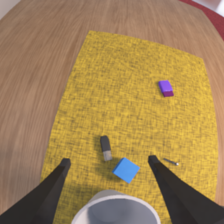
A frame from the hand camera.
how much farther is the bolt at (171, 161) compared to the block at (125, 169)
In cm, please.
3.2
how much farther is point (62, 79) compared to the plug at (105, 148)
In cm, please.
5.8
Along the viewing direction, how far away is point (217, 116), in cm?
27.5
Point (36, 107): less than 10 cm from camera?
No.
